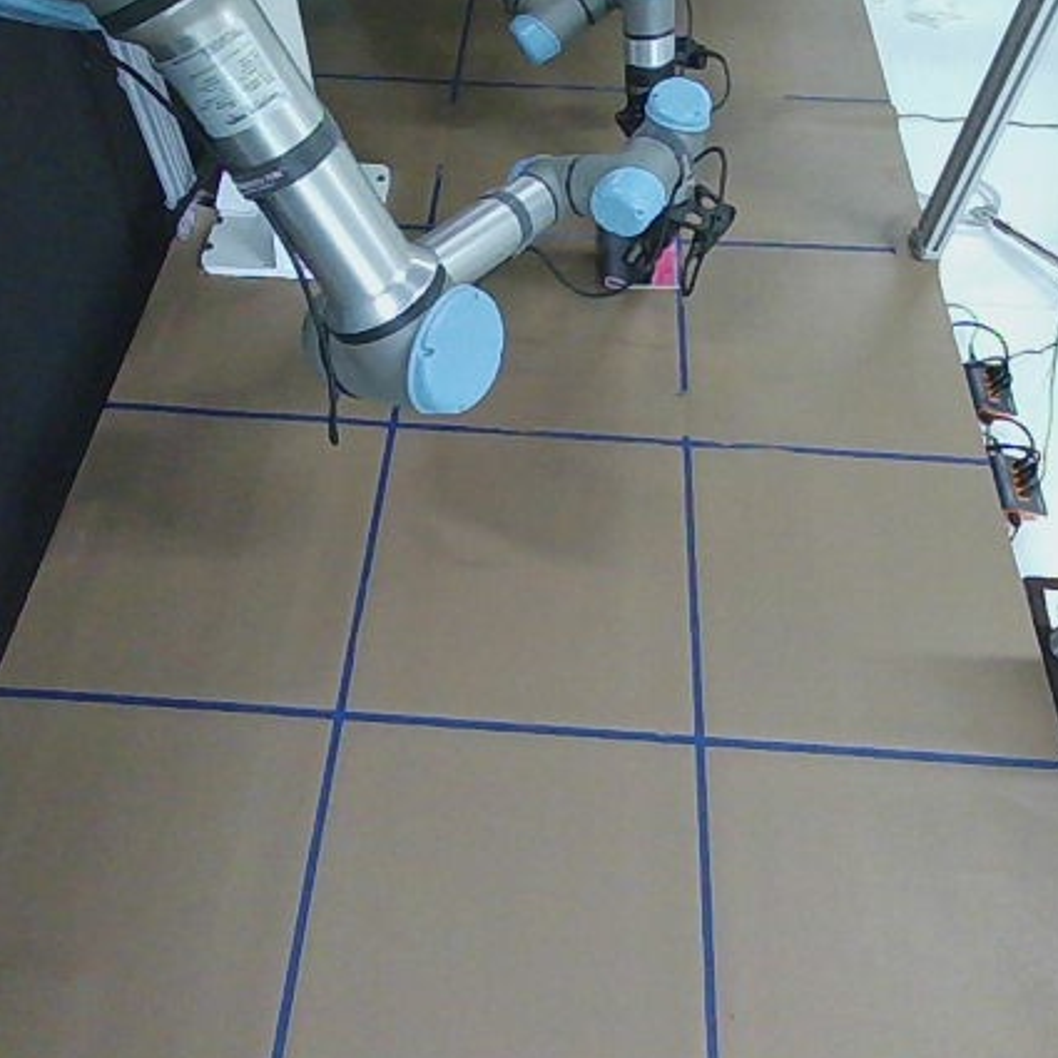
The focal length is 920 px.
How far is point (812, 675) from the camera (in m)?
1.049
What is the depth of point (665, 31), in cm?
132.3
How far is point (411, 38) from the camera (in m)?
1.787
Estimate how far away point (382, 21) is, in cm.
182.4
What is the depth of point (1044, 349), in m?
1.466
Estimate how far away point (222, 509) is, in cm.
117.3
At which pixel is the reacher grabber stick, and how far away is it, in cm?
(984, 202), 164.9 cm
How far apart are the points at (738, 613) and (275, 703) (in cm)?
54.5
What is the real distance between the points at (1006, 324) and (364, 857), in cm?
126.8
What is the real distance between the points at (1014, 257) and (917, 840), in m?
1.079
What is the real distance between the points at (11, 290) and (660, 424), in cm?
86.1
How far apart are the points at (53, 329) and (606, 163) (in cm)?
79.7
